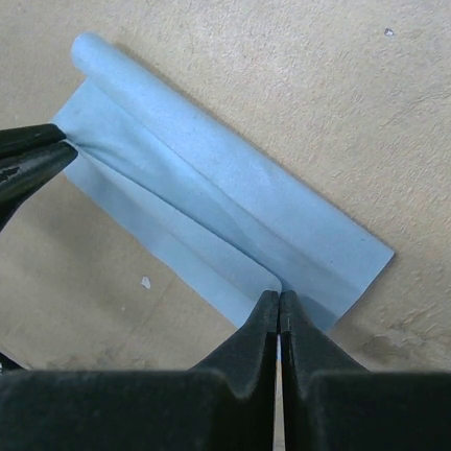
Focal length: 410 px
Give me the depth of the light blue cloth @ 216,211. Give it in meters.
Looks like 0.160m.
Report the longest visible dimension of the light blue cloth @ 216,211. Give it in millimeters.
139mm.
